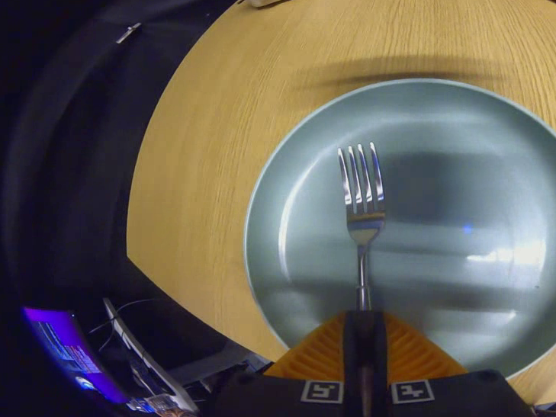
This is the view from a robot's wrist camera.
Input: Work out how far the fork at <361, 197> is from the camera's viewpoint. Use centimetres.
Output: That's 14.6 cm.
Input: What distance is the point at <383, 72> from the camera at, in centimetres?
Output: Around 15.3 cm.
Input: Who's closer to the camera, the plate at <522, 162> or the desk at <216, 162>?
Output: I'd say the plate.
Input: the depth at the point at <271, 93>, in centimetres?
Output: I'd say 22.1 cm.
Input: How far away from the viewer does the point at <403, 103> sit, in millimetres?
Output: About 127 mm.
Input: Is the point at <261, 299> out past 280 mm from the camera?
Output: no
